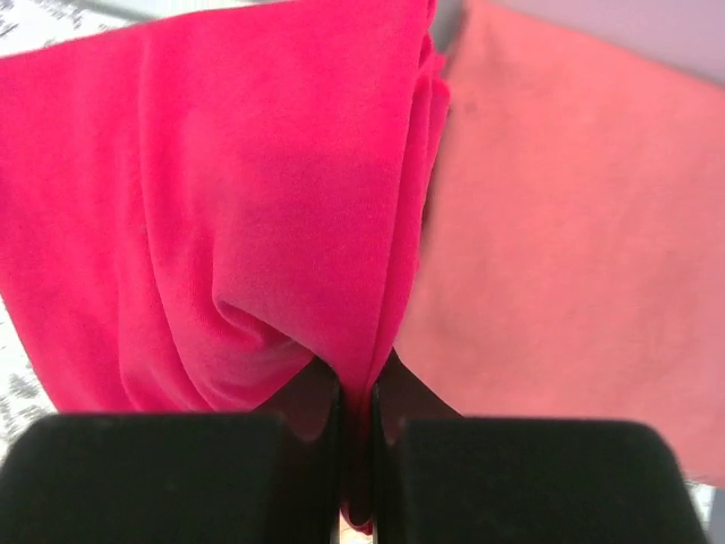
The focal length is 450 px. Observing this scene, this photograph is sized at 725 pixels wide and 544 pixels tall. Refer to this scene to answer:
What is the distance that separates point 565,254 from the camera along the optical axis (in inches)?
8.76

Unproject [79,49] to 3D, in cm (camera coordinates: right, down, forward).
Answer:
(-11.1, -8.9, 17.2)

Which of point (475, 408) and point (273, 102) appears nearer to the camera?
point (273, 102)

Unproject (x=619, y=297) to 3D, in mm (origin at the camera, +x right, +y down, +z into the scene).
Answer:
(134, 11, 231)

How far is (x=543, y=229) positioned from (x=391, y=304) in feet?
0.47

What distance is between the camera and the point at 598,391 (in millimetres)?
233

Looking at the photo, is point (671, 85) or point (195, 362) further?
point (671, 85)

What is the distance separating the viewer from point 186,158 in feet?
0.49

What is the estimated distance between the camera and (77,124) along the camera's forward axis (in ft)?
0.56

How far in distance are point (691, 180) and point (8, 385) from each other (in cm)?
35.7

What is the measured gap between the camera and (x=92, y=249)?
17.3 centimetres

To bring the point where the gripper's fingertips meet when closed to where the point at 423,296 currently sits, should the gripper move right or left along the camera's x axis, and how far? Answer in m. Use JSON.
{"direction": "right", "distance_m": 0.030}

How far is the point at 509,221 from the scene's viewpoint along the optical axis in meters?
0.21

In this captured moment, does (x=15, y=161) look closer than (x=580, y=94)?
Yes

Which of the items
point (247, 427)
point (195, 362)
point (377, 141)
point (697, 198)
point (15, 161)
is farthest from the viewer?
point (697, 198)

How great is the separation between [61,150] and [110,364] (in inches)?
3.40

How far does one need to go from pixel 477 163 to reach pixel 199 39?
12.7 cm

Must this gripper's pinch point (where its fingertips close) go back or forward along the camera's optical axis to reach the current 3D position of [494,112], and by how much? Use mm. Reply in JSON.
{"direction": "forward", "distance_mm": 58}

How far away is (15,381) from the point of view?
0.21m

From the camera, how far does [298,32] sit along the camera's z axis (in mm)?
129

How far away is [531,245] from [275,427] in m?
0.20

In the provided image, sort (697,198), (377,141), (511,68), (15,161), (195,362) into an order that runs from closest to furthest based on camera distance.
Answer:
1. (377,141)
2. (195,362)
3. (15,161)
4. (511,68)
5. (697,198)

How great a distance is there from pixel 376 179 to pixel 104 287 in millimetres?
124

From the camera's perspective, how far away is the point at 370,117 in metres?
0.11

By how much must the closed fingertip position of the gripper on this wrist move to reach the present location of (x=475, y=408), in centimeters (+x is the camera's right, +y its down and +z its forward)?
(5.8, 4.7, 7.6)

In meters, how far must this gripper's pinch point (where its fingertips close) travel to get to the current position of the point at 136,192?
0.10

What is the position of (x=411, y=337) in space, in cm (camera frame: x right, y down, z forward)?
(2.4, 2.9, 21.5)
